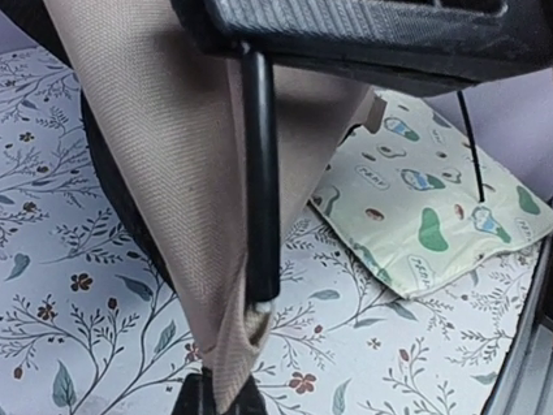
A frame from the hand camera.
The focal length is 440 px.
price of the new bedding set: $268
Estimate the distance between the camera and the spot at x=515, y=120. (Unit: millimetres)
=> 608
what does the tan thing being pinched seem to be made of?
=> it looks like woven fabric.
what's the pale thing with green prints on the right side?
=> it looks like a pillow or cushion.
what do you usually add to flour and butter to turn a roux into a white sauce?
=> milk
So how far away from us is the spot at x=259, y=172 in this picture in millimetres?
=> 76
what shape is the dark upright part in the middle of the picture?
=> it's long and narrow, like a straight rod.
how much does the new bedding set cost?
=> 268 dollars
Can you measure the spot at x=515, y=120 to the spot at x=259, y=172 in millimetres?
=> 660
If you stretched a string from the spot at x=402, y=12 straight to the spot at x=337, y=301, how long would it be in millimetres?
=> 292
